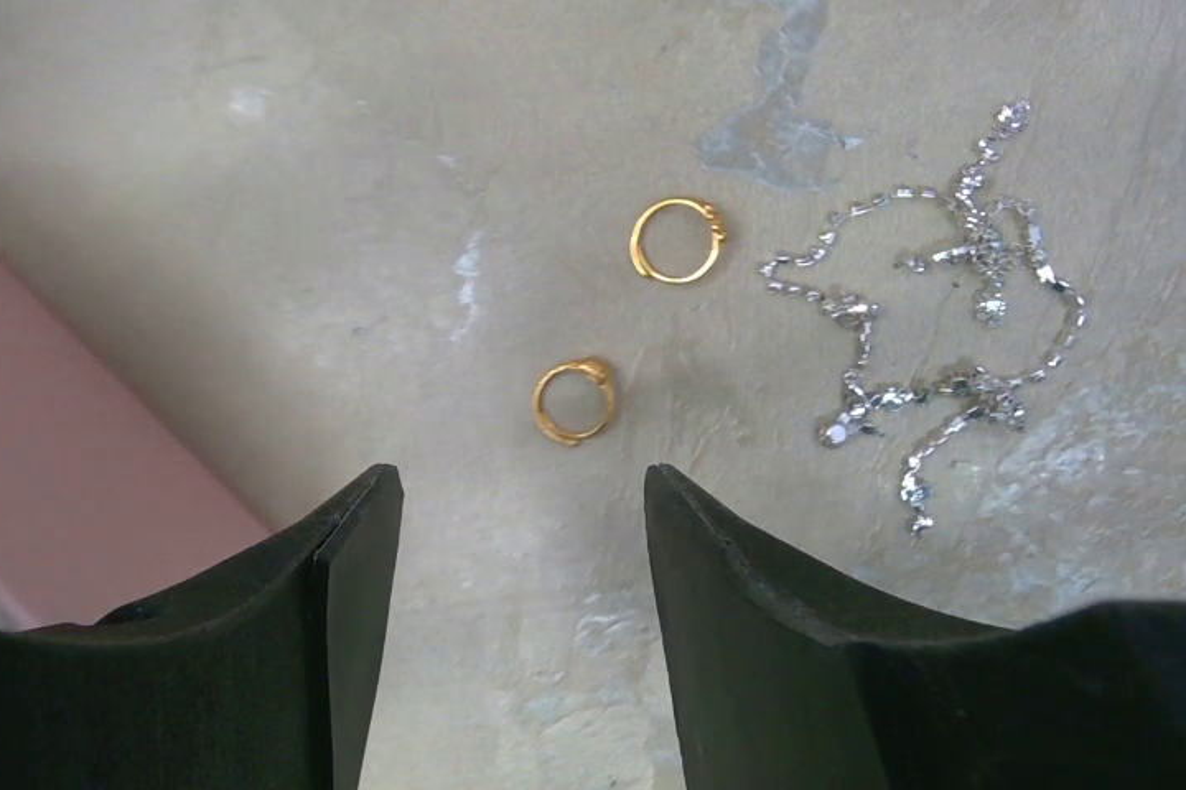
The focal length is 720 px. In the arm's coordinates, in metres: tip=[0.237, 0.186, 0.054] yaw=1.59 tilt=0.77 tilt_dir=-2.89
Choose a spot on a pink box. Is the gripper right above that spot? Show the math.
Pink box: pixel (42, 492)
Spot straight below the gripper: (560, 436)
Error right in the picture ≈ -0.114 m
Error up in the picture ≈ -0.008 m
Picture right, in the arm's axes = (cos(yaw), sin(yaw)) = (cos(1.59), sin(1.59)) = (-0.019, 1.000)
Picture up, in the arm's axes = (-sin(yaw), cos(yaw)) = (-1.000, -0.019)
Move = error right × picture right + error up × picture up = -0.114 × (-0.019, 1.000) + (-0.008) × (-1.000, -0.019) = (0.010, -0.114) m
New position = tip + move = (0.237, 0.186) + (0.010, -0.114) = (0.247, 0.072) m
Distance to move = √(0.010² + (-0.114)²) = 0.114 m
Lined up (within 0.02 m)? 0.114 ≥ 0.02, so no
